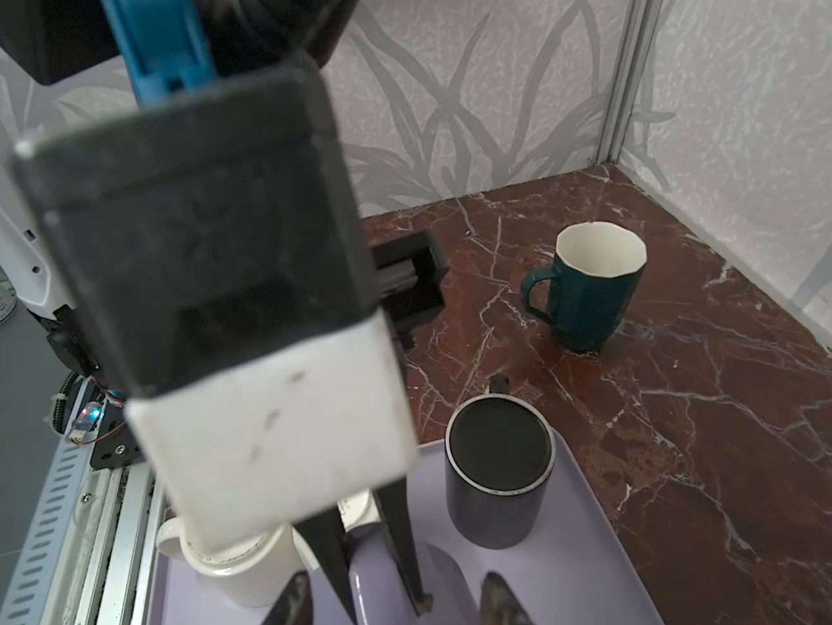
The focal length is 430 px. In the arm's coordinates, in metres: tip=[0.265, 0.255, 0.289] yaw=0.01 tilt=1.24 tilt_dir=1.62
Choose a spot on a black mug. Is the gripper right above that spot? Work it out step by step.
Black mug: pixel (497, 438)
Where the gripper would land: (394, 590)
Error right in the picture: about 0.059 m
Error up in the picture: about 0.147 m
Picture right, in the arm's axes = (cos(yaw), sin(yaw)) = (cos(0.01), sin(0.01)) = (1.000, 0.010)
Picture up, in the arm's axes = (-sin(yaw), cos(yaw)) = (-0.010, 1.000)
Move = error right * picture right + error up * picture up = 0.059 * (1.000, 0.010) + 0.147 * (-0.010, 1.000) = (0.058, 0.148) m
Target = tip + move = (0.265, 0.255) + (0.058, 0.148) = (0.323, 0.403) m
Distance to move = sqrt(0.058^2 + 0.148^2) = 0.159 m
Lined up (within 0.02 m)? 0.159 >= 0.02, so no
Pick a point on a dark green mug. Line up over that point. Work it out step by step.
Dark green mug: pixel (591, 310)
Where the gripper would land: (394, 590)
Error right in the picture: about 0.179 m
Error up in the picture: about 0.297 m
Picture right, in the arm's axes = (cos(yaw), sin(yaw)) = (cos(0.01), sin(0.01)) = (1.000, 0.010)
Picture up, in the arm's axes = (-sin(yaw), cos(yaw)) = (-0.010, 1.000)
Move = error right * picture right + error up * picture up = 0.179 * (1.000, 0.010) + 0.297 * (-0.010, 1.000) = (0.176, 0.299) m
Target = tip + move = (0.265, 0.255) + (0.176, 0.299) = (0.441, 0.554) m
Distance to move = sqrt(0.176^2 + 0.299^2) = 0.347 m
Lined up before the move (within 0.02 m)? 0.347 >= 0.02, so no
